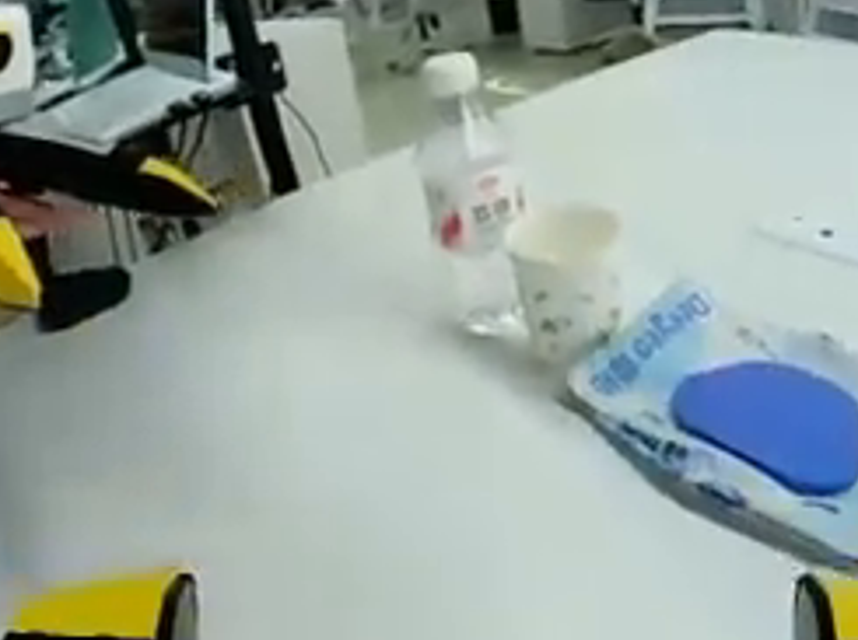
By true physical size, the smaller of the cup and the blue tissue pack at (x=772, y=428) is the cup.
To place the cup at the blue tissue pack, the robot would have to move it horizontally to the right in the image.
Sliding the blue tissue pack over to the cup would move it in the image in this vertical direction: up.
